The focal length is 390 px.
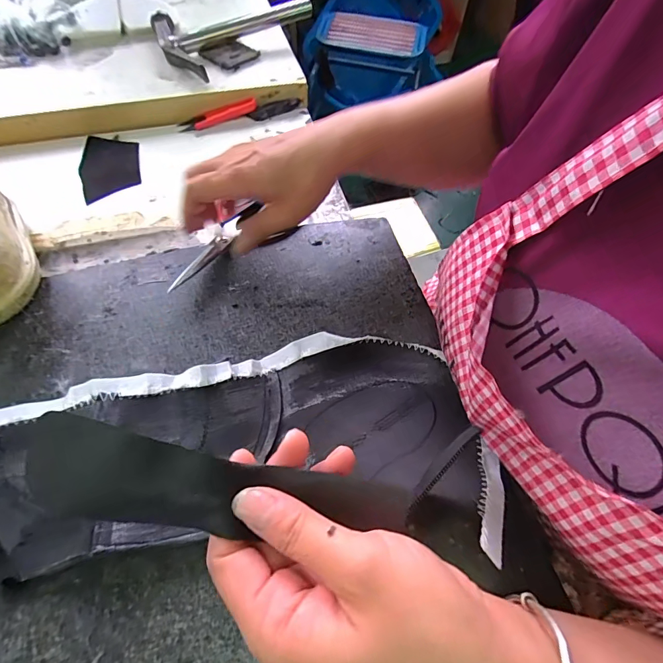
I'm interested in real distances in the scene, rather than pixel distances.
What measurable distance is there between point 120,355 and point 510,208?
1.031 ft

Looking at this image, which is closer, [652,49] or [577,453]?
[652,49]

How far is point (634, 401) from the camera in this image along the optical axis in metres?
0.183

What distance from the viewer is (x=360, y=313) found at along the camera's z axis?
1.188 ft

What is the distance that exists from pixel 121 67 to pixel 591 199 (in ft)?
2.002

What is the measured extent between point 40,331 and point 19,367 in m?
0.034

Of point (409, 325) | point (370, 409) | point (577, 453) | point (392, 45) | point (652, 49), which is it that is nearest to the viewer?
point (652, 49)

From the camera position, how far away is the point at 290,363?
0.325m

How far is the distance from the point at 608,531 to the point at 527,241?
150 mm

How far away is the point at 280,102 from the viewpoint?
0.516 m

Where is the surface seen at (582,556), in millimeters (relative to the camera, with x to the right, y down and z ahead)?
(149, 134, 231)

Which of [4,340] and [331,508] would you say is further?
[4,340]

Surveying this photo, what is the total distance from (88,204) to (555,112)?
1.482 feet

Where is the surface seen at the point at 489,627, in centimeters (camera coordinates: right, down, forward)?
(5.8, 10.9, 14.3)

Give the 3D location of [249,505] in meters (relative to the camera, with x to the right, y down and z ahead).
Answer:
(-0.036, 0.077, 0.172)

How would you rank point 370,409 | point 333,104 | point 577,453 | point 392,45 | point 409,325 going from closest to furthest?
point 577,453 → point 370,409 → point 409,325 → point 392,45 → point 333,104

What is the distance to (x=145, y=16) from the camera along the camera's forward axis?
1.787 feet

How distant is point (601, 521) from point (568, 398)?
0.194ft

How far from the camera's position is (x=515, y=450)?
22.3 cm

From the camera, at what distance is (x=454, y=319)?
0.265 meters

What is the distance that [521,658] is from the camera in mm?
140

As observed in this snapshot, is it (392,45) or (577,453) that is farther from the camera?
(392,45)

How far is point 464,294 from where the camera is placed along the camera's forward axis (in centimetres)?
25.6
